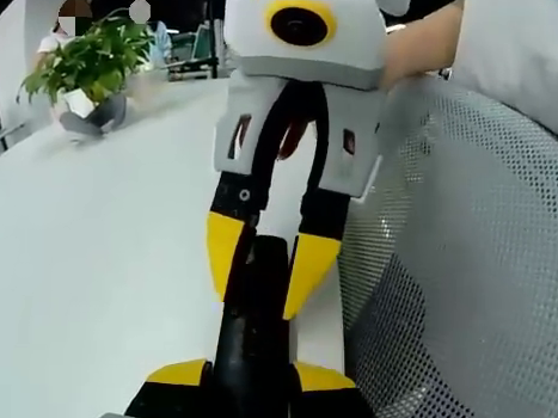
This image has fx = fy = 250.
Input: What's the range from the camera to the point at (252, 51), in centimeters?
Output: 9.9
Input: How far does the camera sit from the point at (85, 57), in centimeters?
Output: 37.7
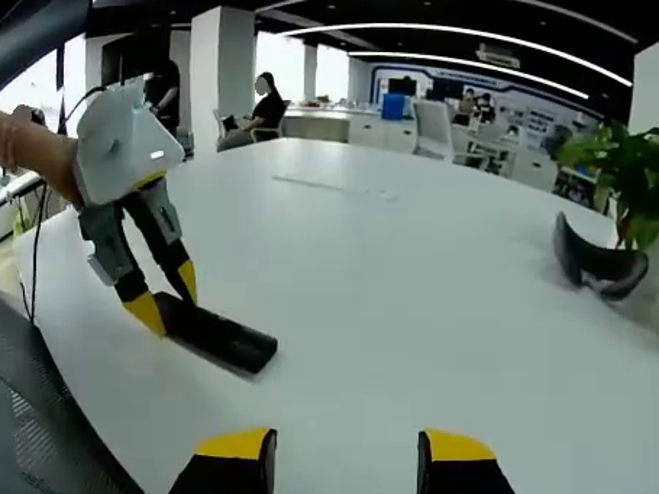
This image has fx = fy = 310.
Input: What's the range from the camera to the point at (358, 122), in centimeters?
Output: 279.0
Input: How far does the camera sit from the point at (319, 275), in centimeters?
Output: 33.9
